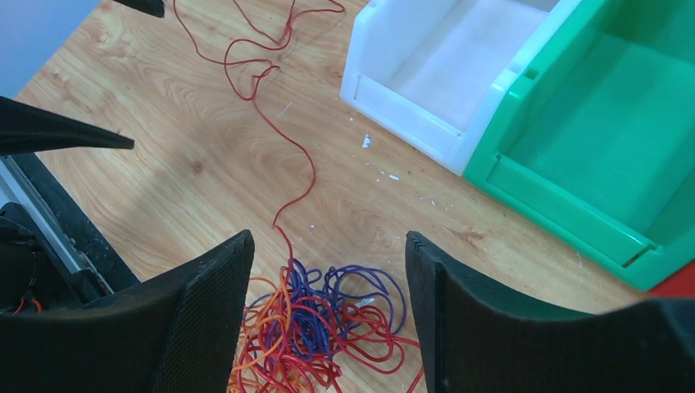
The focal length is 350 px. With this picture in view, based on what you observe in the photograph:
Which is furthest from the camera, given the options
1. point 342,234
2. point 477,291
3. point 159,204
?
point 159,204

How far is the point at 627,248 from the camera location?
19.3cm

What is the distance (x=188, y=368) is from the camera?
0.281 ft

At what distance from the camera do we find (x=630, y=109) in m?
0.253

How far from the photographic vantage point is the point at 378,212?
0.284 m

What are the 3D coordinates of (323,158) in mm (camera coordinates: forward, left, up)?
(315, 19, 32)

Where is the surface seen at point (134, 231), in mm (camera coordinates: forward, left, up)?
(349, 209, -37)

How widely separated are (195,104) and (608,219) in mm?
379

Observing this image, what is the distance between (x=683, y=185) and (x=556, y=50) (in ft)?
0.413

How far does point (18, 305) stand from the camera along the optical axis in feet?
1.111

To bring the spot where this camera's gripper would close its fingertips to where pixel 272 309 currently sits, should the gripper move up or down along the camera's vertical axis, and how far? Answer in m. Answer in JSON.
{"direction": "down", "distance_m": 0.057}

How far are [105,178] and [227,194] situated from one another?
0.164m

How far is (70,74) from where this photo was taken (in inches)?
18.35

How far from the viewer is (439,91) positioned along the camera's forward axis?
30.2 centimetres

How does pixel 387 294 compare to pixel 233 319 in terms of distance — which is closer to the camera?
pixel 233 319

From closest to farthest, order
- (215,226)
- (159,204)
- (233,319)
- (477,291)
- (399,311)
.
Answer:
(477,291) < (233,319) < (399,311) < (215,226) < (159,204)

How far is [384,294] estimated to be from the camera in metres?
0.262

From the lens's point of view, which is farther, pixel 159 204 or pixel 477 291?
pixel 159 204

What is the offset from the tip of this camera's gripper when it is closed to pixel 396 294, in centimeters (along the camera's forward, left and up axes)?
(11.0, -4.4, -5.4)

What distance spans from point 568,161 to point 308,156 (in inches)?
8.11

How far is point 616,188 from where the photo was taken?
239 mm

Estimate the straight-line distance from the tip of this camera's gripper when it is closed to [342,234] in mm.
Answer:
138

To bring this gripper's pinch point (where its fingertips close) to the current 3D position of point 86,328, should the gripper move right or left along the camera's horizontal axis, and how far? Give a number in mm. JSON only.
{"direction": "left", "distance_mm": 32}

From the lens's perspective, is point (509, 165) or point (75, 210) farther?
point (75, 210)

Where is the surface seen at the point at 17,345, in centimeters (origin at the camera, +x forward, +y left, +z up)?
(4.5, 4.2, -1.9)

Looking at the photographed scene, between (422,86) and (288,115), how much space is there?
128 mm

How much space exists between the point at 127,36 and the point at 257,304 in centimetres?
40.5
